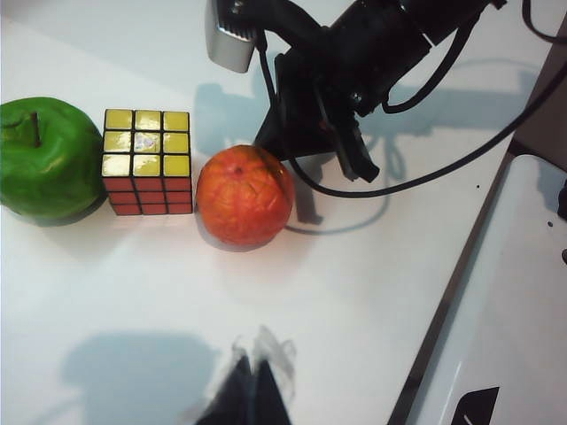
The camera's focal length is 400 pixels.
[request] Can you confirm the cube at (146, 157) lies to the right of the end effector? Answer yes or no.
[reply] no
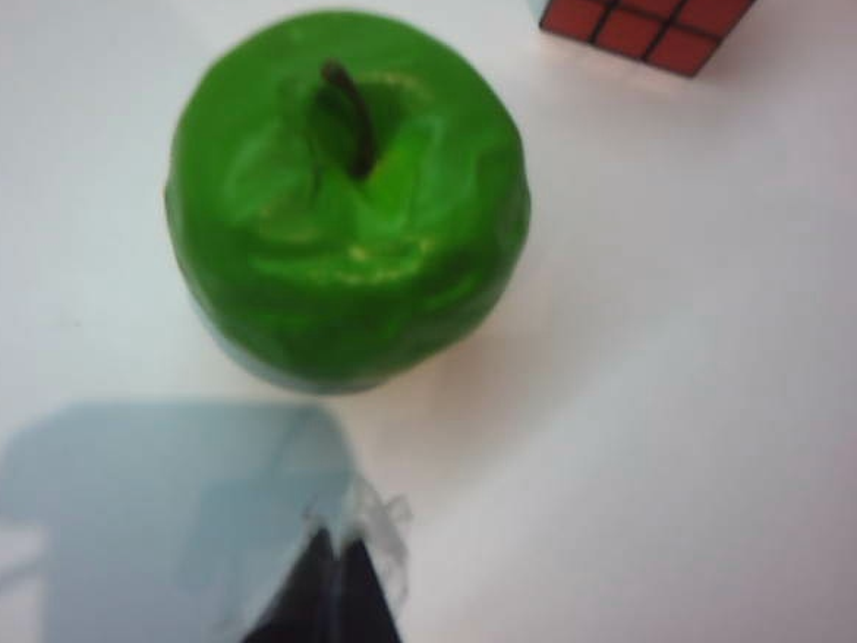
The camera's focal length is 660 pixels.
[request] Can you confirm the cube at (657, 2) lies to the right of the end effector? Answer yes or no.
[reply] yes
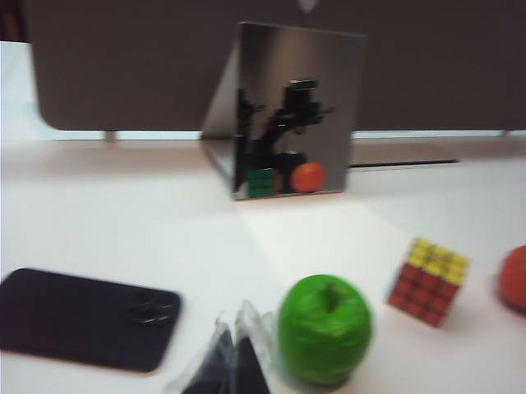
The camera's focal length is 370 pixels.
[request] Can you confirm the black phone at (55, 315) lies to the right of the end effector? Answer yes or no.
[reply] no
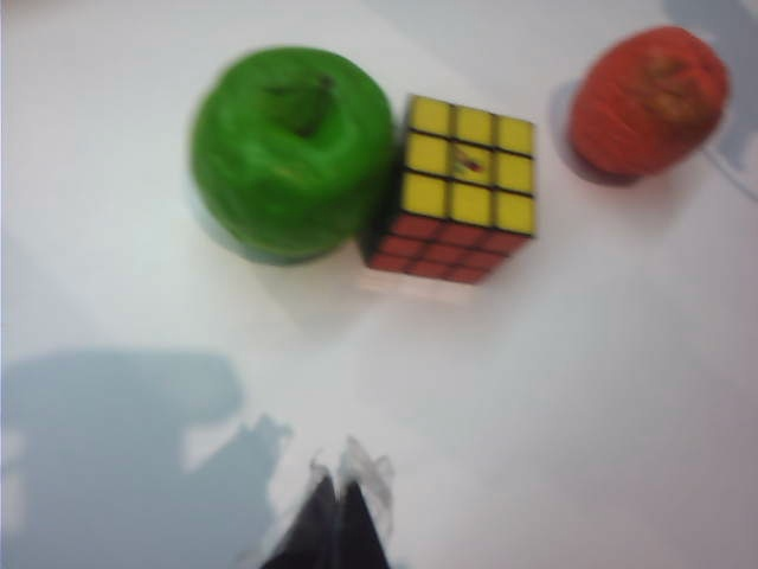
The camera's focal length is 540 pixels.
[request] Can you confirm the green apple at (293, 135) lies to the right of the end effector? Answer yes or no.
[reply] no
